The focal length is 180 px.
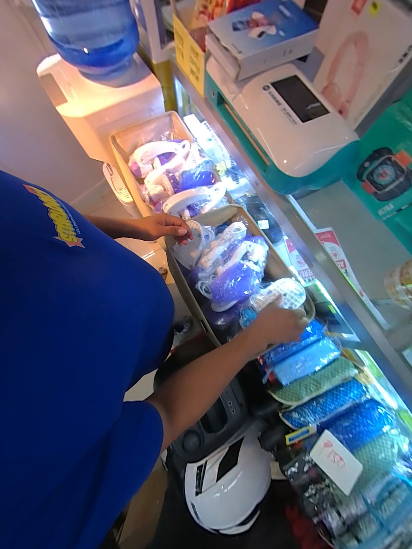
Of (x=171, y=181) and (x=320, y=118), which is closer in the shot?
(x=320, y=118)

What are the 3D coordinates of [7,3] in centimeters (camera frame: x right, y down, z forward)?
(-79.9, -108.9, 72.7)

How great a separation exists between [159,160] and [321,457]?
982 millimetres

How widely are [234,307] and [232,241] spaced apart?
19.4 centimetres

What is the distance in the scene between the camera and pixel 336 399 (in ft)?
1.44

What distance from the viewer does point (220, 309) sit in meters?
0.52

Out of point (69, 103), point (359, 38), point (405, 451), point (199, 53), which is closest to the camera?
point (359, 38)

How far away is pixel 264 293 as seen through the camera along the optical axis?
1.704 ft

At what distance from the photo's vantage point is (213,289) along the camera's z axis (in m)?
0.47

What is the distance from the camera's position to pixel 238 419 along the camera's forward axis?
47.1 centimetres

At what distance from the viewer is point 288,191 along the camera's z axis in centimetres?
41.7

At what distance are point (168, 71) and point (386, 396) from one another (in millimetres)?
1192

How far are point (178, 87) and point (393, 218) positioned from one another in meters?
0.81

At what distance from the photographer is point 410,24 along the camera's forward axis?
30.3cm

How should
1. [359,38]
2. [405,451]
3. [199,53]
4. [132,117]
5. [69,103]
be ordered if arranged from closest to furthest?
[359,38] < [405,451] < [199,53] < [69,103] < [132,117]

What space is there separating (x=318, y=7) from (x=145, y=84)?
0.50 meters

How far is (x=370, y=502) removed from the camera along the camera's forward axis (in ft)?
1.22

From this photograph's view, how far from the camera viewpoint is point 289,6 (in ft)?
1.24

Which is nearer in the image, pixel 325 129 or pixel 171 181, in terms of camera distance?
pixel 325 129

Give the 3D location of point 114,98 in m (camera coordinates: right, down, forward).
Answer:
(-0.322, -0.617, 0.635)

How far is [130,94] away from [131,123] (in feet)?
0.28

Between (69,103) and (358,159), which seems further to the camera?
(69,103)

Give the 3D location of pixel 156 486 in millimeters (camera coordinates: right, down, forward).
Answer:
(-278, 1181, 1008)
